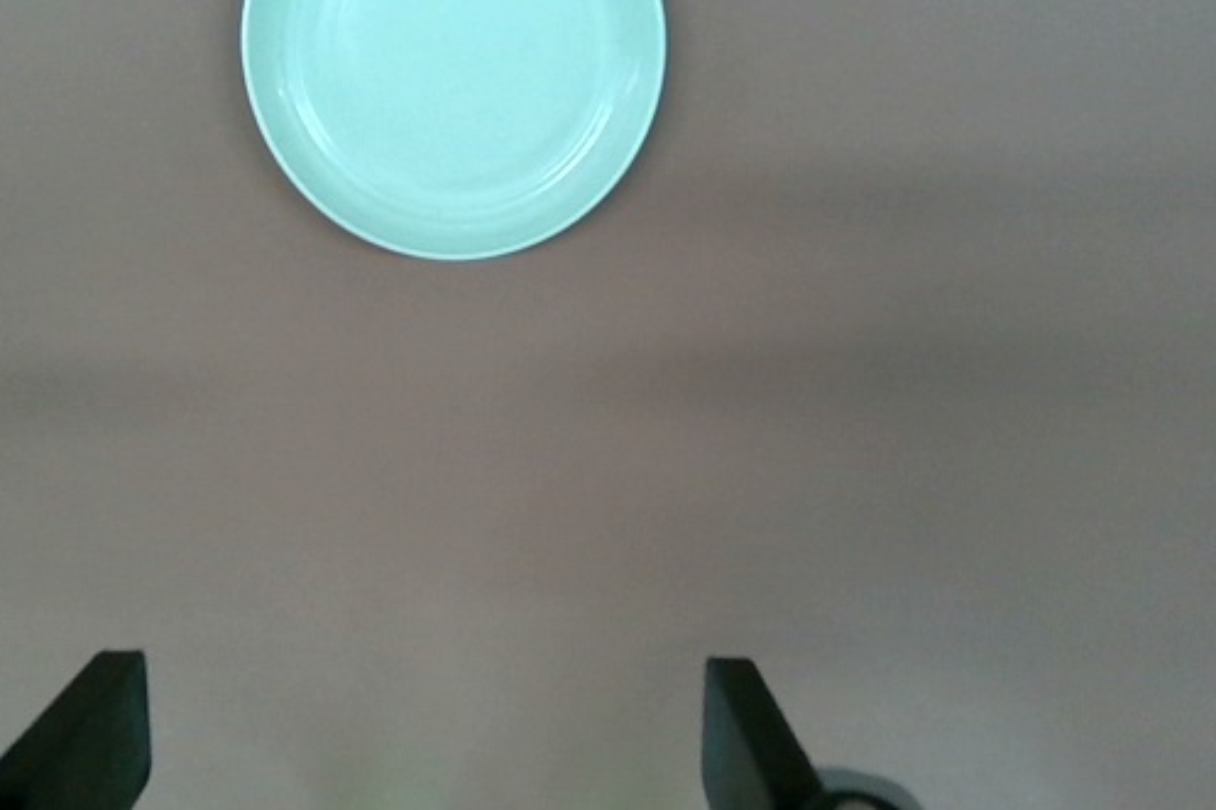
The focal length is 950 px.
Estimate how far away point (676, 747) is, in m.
0.621
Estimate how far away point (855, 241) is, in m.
0.502
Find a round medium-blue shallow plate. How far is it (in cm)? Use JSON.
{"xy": [456, 18], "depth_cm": 45.7}
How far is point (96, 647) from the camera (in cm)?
58.8
